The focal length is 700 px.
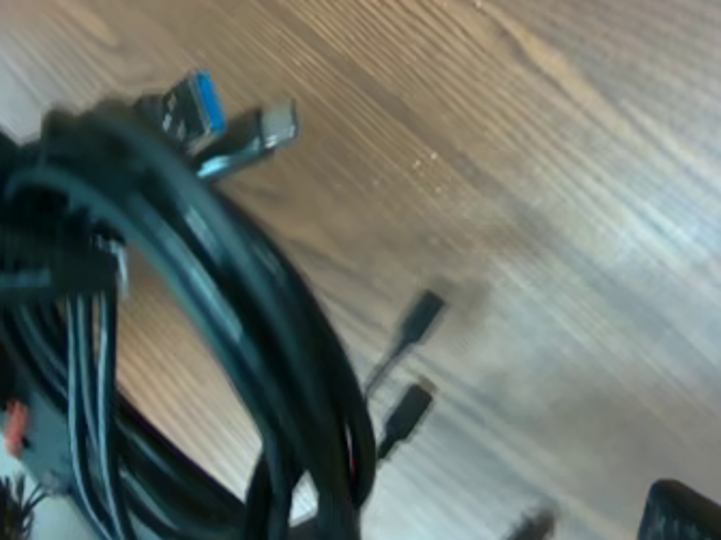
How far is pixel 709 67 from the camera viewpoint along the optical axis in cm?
34.4

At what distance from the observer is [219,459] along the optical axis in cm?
45.7

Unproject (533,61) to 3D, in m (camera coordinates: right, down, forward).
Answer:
(0.094, -0.114, 0.380)

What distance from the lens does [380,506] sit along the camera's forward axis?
16.15 inches

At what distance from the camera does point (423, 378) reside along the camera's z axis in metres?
0.401

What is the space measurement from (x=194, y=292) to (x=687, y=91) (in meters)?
0.307

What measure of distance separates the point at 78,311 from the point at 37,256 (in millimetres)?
23

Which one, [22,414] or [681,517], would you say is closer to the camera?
[681,517]

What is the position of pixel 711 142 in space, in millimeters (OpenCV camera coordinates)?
(172, -63, 343)

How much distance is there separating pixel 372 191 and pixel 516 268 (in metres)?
0.097

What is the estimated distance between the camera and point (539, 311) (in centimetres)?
37.6

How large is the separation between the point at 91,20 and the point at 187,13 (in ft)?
0.300

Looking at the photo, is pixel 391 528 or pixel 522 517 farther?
pixel 391 528

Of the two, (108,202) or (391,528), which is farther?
(391,528)

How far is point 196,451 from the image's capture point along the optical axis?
0.466 m

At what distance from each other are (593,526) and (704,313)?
12.2 cm

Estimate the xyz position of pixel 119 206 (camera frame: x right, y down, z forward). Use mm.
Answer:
(-47, -12, 134)

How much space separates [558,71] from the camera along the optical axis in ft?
1.226

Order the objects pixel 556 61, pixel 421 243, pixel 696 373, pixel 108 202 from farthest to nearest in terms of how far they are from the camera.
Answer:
pixel 421 243 → pixel 556 61 → pixel 696 373 → pixel 108 202

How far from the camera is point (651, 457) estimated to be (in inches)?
13.87

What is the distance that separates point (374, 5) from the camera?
419 mm

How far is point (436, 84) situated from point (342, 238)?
0.349 feet

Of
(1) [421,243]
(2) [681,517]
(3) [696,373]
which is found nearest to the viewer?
(2) [681,517]
